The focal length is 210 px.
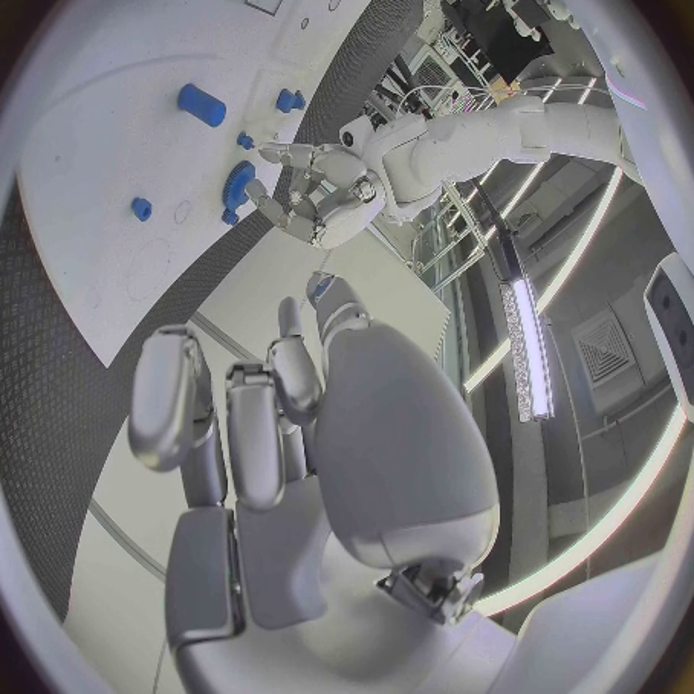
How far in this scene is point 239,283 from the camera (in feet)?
3.049

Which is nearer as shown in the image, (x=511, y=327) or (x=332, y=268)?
(x=511, y=327)

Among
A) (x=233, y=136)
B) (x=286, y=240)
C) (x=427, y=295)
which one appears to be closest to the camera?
(x=233, y=136)

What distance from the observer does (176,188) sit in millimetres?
140

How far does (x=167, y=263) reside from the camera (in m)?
0.192

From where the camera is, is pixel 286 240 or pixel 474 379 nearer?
pixel 286 240

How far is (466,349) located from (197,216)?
7.924 ft

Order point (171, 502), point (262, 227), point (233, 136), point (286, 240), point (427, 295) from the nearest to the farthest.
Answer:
point (233, 136), point (262, 227), point (171, 502), point (286, 240), point (427, 295)

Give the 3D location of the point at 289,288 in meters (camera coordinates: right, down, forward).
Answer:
(-0.302, -0.250, 1.049)

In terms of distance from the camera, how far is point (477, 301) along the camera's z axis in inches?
90.40

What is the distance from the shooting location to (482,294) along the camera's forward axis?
2.255m

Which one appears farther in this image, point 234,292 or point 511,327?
point 234,292

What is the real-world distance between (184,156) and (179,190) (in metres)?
0.033

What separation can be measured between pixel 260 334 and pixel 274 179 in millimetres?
704

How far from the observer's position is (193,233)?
8.43 inches

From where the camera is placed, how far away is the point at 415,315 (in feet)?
4.536

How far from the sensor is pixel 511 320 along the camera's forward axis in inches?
22.31

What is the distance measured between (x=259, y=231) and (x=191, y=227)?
292 millimetres

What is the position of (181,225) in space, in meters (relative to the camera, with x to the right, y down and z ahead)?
(-0.196, -0.117, 0.181)

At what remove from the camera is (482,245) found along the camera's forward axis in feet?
3.812

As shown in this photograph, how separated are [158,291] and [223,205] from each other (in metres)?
0.137

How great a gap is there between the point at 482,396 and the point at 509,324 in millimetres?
1751

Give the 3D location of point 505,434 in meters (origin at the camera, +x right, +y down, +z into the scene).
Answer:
(1.546, 0.678, 1.598)
